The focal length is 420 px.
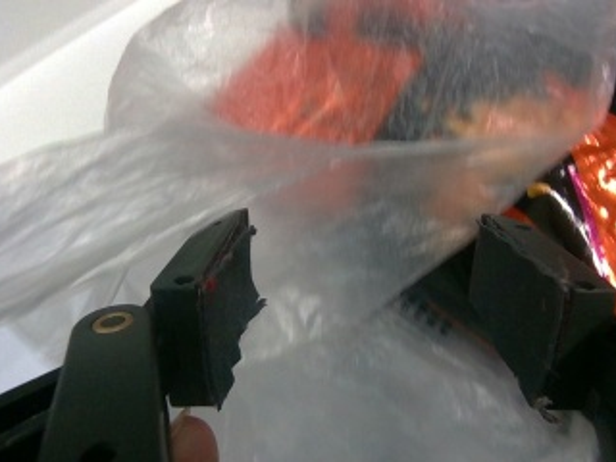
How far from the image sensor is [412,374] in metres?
0.150

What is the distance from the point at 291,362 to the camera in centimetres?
16.1

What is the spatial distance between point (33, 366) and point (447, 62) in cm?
20.6

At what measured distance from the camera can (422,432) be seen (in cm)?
14.2

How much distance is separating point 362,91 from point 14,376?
184mm

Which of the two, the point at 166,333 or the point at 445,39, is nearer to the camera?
the point at 166,333

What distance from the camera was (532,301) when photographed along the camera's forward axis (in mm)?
74

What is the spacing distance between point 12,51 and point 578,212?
0.372m

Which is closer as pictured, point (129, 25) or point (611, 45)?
point (611, 45)

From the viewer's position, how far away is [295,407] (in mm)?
153

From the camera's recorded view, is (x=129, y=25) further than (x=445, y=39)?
Yes

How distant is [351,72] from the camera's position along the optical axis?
0.527 ft

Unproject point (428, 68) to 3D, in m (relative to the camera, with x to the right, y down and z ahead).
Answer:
(0.044, -0.059, 0.149)

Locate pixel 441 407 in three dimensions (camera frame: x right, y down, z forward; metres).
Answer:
(0.047, 0.062, 0.145)

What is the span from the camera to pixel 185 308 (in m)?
0.071

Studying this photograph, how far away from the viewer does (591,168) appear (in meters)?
0.112

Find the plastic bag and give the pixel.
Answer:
(303, 193)

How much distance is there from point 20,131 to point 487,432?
0.303m
